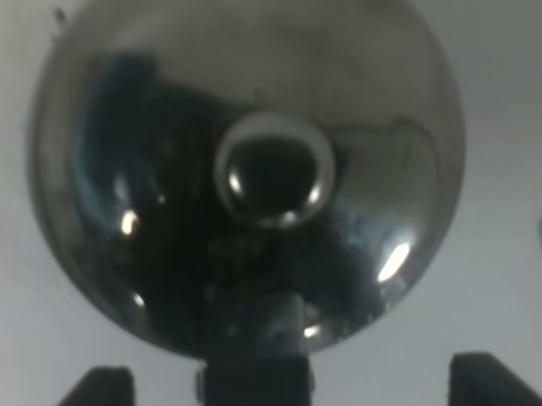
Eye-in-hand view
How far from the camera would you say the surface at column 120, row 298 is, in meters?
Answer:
0.133 m.
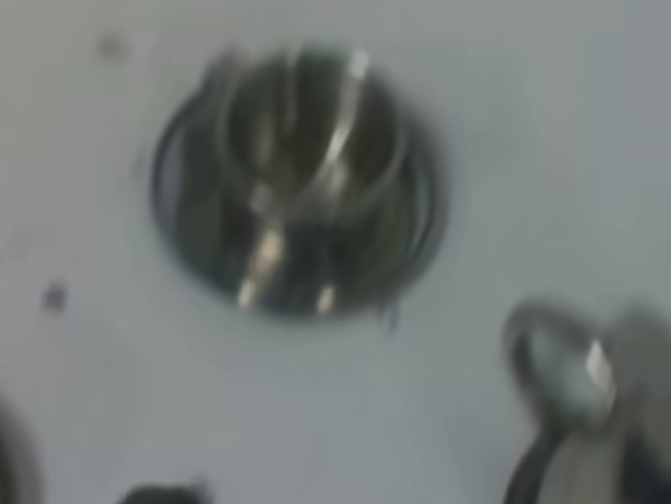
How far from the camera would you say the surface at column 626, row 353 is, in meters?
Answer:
0.296 m.
